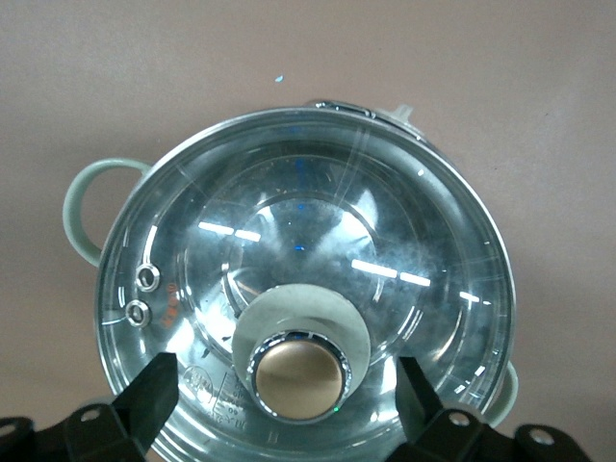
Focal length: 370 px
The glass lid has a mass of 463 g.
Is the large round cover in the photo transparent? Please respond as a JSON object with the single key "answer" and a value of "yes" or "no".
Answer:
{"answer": "yes"}
Which is the far one, the spot at pixel (168, 51) or the spot at pixel (204, 357)? Return JSON.
Answer:
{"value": "spot at pixel (168, 51)"}
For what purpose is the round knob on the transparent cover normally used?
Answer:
Lifting the lid
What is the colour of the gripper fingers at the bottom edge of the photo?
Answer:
The gripper fingers are black.
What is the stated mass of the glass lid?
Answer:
463 g
Which of the spot at pixel (12, 288) and the lid knob near (297, 373) is at the front, depth-wise? Return JSON.
Answer:
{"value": "lid knob near (297, 373)"}
Calculate the distance from the lid knob near (297, 373) to the spot at pixel (519, 175). In cm, please. A rough figure will do. Return JSON.
Answer:
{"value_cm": 28}
Tell me if the spot at pixel (196, 131) is beyond 17 cm from the camera. Return JSON.
Answer:
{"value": true}
